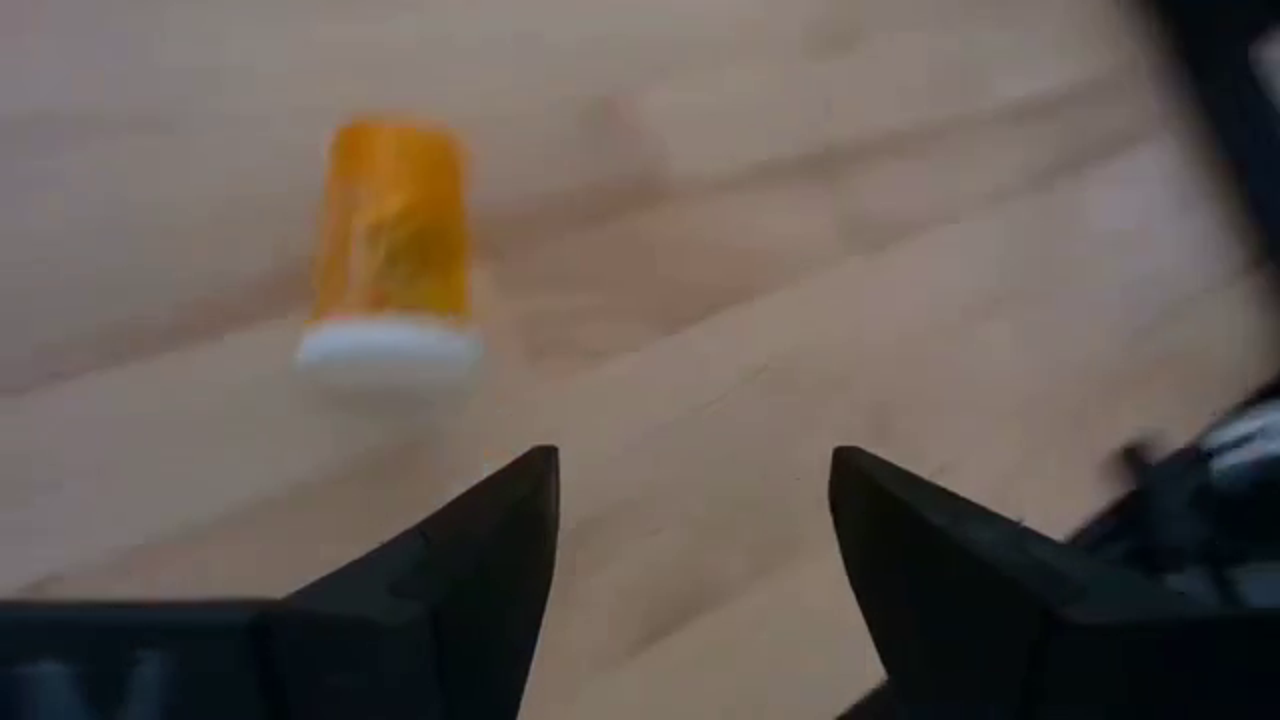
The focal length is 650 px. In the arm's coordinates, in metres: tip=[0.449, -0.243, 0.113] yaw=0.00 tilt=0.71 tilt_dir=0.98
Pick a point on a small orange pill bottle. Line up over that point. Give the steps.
Small orange pill bottle: at (389, 341)
Where the gripper would land: (526, 494)
Error right in the picture ≈ -0.048 m
Error up in the picture ≈ 0.036 m
Picture right, in the arm's axes = (cos(yaw), sin(yaw)) = (cos(0.00), sin(0.00)) = (1.000, 0.000)
Picture up, in the arm's axes = (-sin(yaw), cos(yaw)) = (0.000, 1.000)
Move = error right × picture right + error up × picture up = -0.048 × (1.000, 0.000) + 0.036 × (0.000, 1.000) = (-0.048, 0.036) m
Target = tip + move = (0.449, -0.243) + (-0.048, 0.036) = (0.401, -0.207) m
Distance to move = √((-0.048)² + 0.036²) = 0.060 m
Already lined up (within 0.02 m)? 0.060 ≥ 0.02, so no
